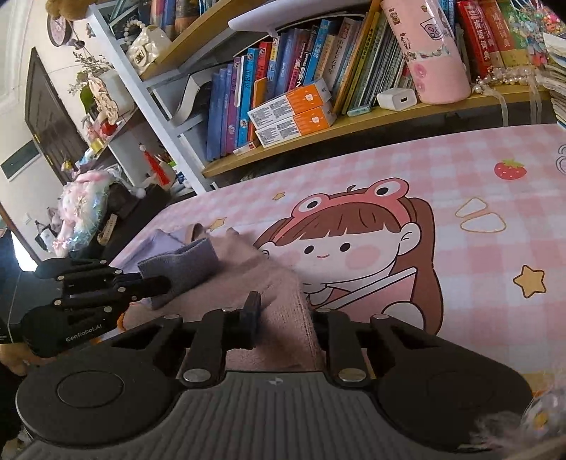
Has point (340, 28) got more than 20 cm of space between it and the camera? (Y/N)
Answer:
Y
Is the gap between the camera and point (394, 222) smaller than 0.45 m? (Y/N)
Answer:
Y
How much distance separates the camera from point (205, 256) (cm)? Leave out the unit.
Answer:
25.0
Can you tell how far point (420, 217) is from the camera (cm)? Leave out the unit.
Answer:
20.2
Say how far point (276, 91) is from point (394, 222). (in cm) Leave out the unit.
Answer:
37.2
